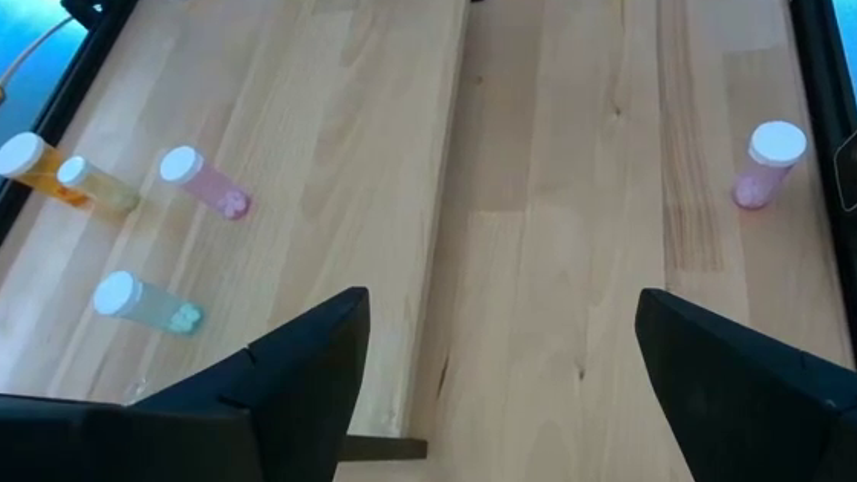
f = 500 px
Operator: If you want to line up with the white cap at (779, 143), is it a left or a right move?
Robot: right
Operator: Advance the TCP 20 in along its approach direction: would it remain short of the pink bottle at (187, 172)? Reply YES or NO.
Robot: NO
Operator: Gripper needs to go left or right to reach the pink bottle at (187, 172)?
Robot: left
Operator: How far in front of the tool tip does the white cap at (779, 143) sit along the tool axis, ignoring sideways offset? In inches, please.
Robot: 6.9 in
